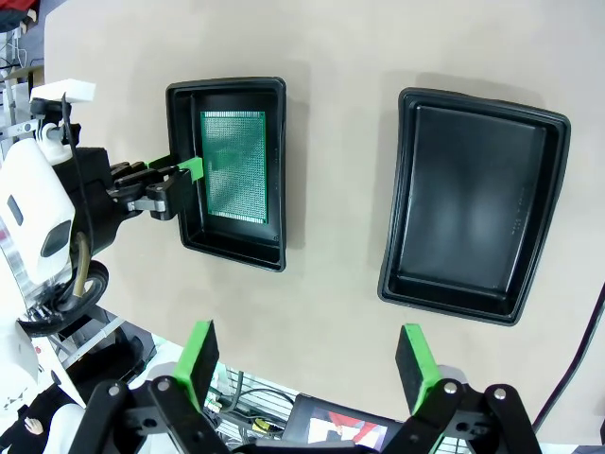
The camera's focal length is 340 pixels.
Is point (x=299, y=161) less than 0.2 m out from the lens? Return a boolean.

false

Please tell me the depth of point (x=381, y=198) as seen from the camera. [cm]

about 30.4 cm

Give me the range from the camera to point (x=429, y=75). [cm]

about 24.3 cm

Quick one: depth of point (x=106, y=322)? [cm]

about 193.7 cm

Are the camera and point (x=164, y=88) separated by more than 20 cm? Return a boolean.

true

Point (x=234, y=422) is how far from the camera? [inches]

about 29.4 in

